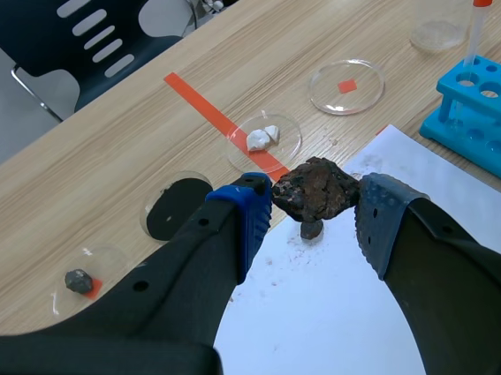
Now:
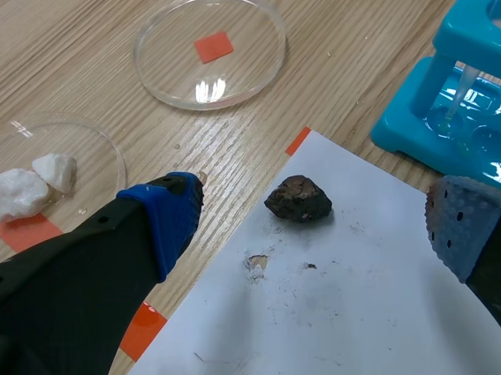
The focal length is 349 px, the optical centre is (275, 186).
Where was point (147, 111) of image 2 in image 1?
[313, 112]
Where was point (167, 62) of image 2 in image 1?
[324, 91]
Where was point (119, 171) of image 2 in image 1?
[299, 136]
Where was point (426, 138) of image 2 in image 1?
[444, 132]
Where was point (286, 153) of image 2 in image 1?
[375, 134]
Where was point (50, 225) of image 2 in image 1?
[268, 154]
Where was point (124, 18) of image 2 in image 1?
[304, 70]
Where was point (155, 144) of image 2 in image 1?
[315, 126]
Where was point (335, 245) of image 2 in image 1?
[392, 173]
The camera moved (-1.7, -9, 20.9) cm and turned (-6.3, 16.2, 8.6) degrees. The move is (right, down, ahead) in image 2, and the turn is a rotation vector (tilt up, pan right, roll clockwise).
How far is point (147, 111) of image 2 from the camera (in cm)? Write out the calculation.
Match in image 1: (313, 112)
Lens distortion: small
Without the rotation = (313, 112) rotated by (6.3, -16.2, -8.6) degrees = (198, 72)
Parallax in x = 198 − 147 = 51 px
Pixels from centre = 198 − 275 = -77 px
Depth = (focal length × move right − pixels from centre × move ahead) / parallax = (349 × (-1.7) − (-77) × 20.9) / 51 = (-593.3 − (-1609.3)) / 51 = 1016 / 51 = 19.9 cm
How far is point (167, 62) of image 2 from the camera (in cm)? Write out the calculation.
Match in image 1: (324, 91)
Lens distortion: small
Without the rotation = (324, 91) rotated by (6.3, -16.2, -8.6) degrees = (206, 48)
Parallax in x = 206 − 167 = 39 px
Pixels from centre = 206 − 275 = -69 px
Depth = (focal length × move right − pixels from centre × move ahead) / parallax = (349 × (-1.7) − (-69) × 20.9) / 39 = (-593.3 − (-1442.1)) / 39 = 848.8 / 39 = 21.8 cm
